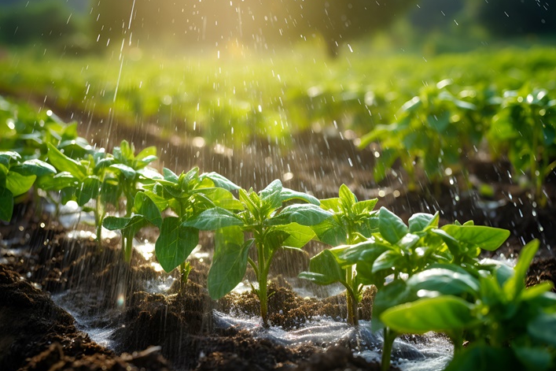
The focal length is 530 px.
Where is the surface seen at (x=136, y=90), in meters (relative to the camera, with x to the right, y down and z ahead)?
(-2.03, -1.36, 7.60)

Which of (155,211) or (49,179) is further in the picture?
(49,179)

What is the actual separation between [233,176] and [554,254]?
2520mm

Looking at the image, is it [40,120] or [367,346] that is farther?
[40,120]

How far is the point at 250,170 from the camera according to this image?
4.86 meters

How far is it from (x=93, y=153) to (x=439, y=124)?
2297 mm

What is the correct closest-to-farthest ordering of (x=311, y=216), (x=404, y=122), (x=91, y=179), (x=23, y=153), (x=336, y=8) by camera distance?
1. (x=311, y=216)
2. (x=91, y=179)
3. (x=23, y=153)
4. (x=404, y=122)
5. (x=336, y=8)

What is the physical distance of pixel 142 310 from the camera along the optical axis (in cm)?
212

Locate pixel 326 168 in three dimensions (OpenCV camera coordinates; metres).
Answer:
(0.51, -0.18, 5.54)

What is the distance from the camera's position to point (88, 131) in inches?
271

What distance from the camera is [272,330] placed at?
6.92 ft

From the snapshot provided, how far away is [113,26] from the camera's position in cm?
4676

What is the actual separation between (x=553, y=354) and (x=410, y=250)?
17.9 inches

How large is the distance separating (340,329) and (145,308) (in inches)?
31.4

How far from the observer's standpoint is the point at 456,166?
4830 millimetres

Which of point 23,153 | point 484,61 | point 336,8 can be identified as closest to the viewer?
point 23,153

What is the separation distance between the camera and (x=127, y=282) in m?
2.57

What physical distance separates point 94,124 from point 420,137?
5272mm

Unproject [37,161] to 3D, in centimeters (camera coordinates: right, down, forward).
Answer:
(-108, -11, 238)

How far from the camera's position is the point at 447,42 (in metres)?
39.5

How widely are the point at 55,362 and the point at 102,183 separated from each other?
3.63 feet

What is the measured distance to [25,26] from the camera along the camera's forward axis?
63.5 m
